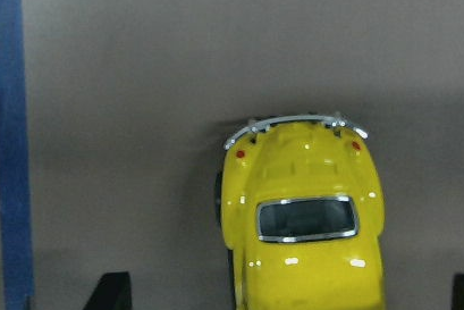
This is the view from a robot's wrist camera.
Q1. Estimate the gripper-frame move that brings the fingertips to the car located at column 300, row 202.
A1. right 0.1in; up 1.3in; back 0.8in

